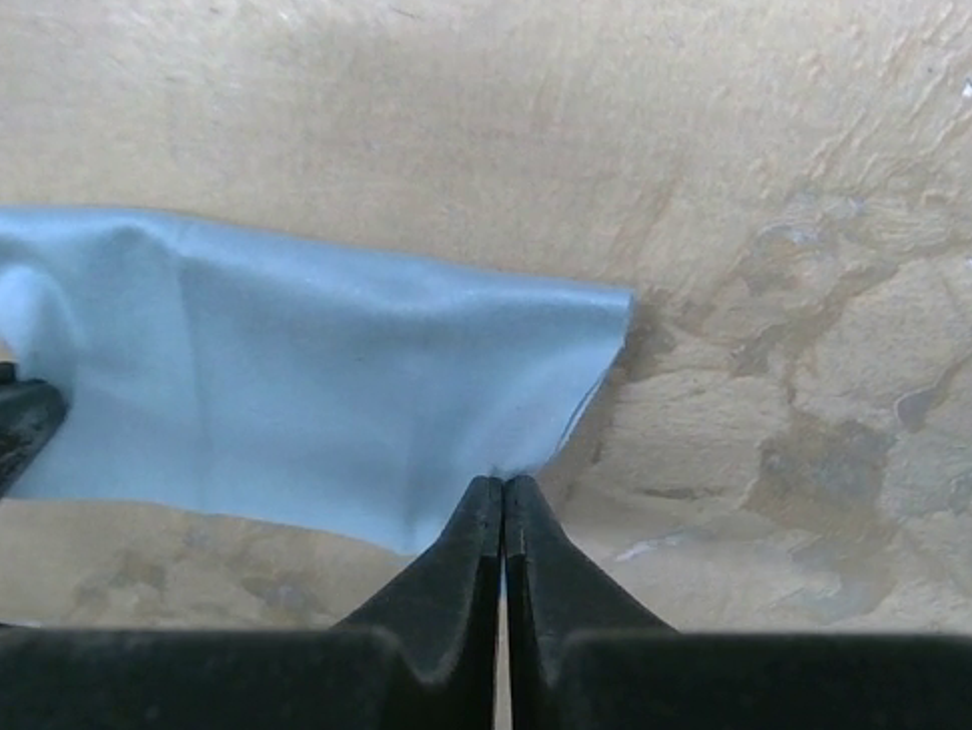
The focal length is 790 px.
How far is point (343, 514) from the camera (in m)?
0.17
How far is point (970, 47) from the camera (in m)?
0.13
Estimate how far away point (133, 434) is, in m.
0.17
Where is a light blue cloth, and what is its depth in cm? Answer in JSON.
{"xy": [245, 372], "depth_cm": 16.2}
